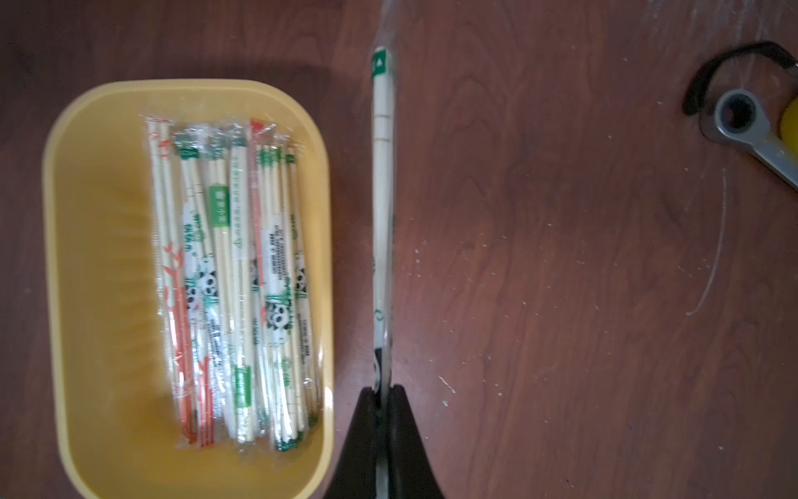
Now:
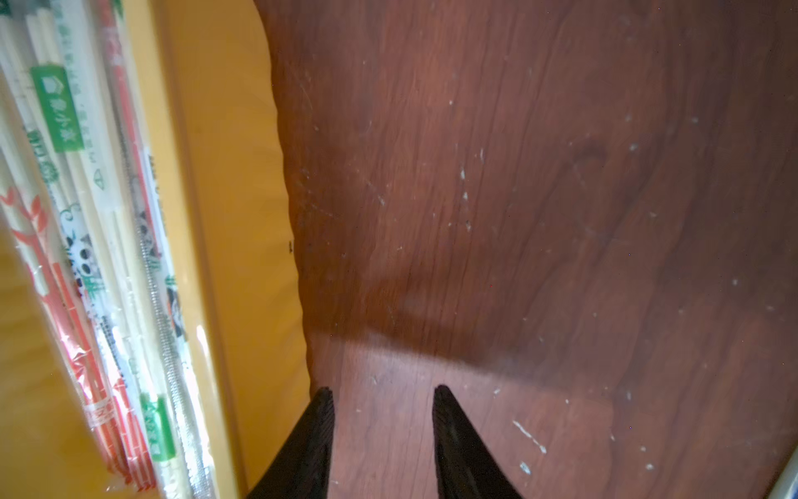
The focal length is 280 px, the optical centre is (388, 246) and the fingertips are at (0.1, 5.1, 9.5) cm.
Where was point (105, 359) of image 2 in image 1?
[198, 350]
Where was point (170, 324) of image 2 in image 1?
[259, 323]
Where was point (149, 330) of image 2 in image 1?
[248, 326]
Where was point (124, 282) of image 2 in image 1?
[237, 298]
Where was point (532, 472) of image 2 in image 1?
[448, 405]
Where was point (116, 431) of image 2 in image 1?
[193, 402]
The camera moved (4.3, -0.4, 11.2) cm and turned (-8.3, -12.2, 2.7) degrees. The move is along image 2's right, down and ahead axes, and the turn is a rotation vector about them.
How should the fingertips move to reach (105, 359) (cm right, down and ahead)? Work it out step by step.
Match in image 1: (198, 350)
Lens distortion: small
Corrected for the turn = (198, 350) rotated by (8.3, 12.2, -2.7) degrees = (284, 304)
Shift in x = 284 - 105 = 179 px
Pixels from centre = 284 - 388 = -104 px
Depth = (focal length · move right - pixels from centre · move ahead) / shift = (280 · 4.3 - (-104) · 11.2) / 179 = (1204 - (-1164.8)) / 179 = 2368.8 / 179 = 13.2 cm
Right of the camera ≈ -13.4 cm
Down from the camera ≈ 5.0 cm
Offset = (right, down, depth) - fingertips = (-13.4, 5.0, 13.2) - (0.1, 5.1, 9.5) = (-13.5, -0.1, 3.7) cm
If I closed now, would that point be between the fingertips? no
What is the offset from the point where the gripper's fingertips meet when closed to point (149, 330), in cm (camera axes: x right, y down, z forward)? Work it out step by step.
Match in image 1: (248, 326)
Lens distortion: small
Corrected for the turn = (248, 326) rotated by (8.3, 12.2, -2.7) degrees = (322, 284)
Shift in x = 322 - 149 = 173 px
Pixels from centre = 322 - 388 = -66 px
Depth = (focal length · move right - pixels from centre · move ahead) / shift = (280 · 4.3 - (-66) · 11.2) / 173 = (1204 - (-739.2)) / 173 = 1943.2 / 173 = 11.2 cm
Right of the camera ≈ -9.6 cm
Down from the camera ≈ 3.1 cm
Offset = (right, down, depth) - fingertips = (-9.6, 3.1, 11.2) - (0.1, 5.1, 9.5) = (-9.7, -2.0, 1.7) cm
If I closed now, would that point be between the fingertips? no
